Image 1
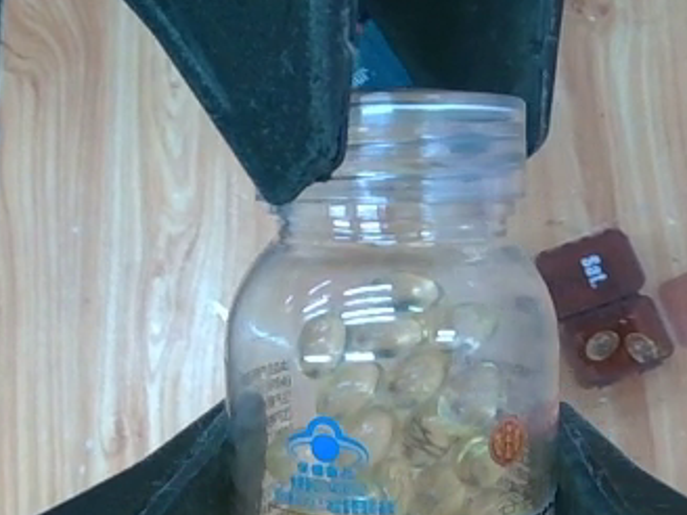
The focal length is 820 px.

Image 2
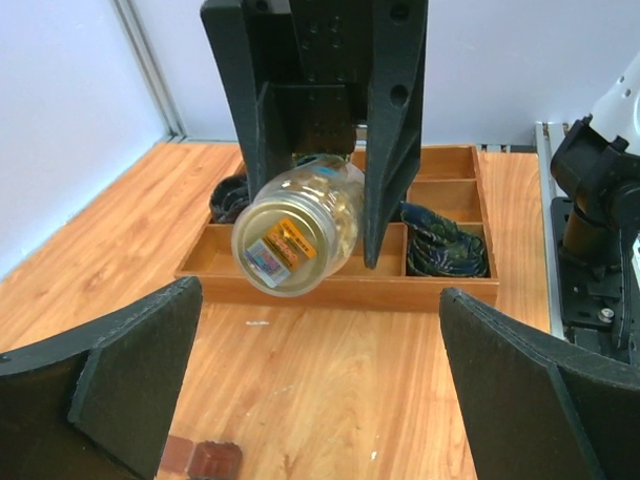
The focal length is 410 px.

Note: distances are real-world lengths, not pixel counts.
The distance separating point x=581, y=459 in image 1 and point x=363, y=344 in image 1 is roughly 3.4 cm.
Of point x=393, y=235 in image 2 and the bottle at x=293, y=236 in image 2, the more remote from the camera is point x=393, y=235 in image 2.
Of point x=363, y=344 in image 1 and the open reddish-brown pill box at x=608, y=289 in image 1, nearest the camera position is point x=363, y=344 in image 1.
